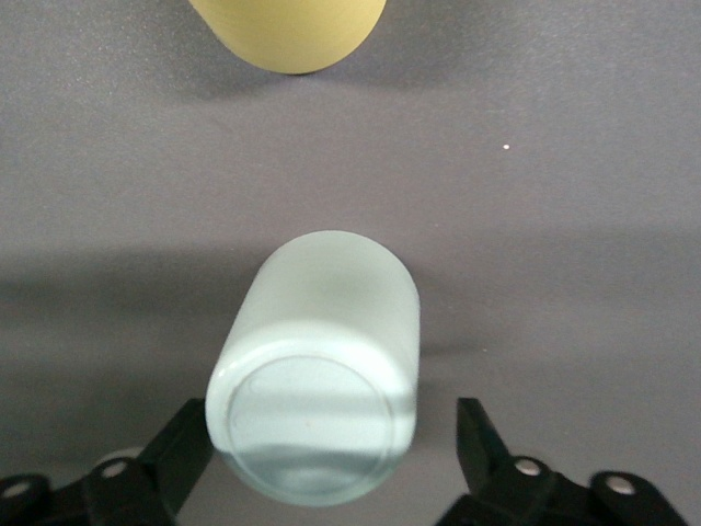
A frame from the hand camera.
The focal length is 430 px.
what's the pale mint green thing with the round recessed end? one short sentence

It looks like an upside-down cup.

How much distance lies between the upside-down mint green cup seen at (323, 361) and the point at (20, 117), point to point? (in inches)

Around 6.7 in.

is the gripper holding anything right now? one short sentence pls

It doesn't appear to be holding anything, as the jaws are open with a clear gap on the right side.

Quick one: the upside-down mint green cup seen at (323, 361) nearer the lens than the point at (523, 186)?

Yep.

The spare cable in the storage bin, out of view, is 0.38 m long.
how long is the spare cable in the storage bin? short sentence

The spare cable is 0.38 m long.

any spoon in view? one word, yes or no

No

